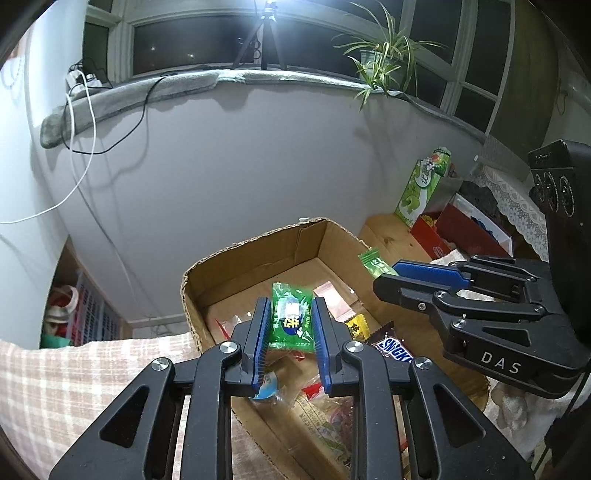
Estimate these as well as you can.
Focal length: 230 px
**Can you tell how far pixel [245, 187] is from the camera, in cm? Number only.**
53.0

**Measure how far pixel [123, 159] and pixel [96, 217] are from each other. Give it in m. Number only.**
0.179

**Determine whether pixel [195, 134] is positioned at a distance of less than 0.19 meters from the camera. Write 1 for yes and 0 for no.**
0

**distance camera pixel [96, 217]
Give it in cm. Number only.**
41.0

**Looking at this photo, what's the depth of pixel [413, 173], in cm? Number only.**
69.6

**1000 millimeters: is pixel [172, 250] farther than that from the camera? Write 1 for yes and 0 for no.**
0

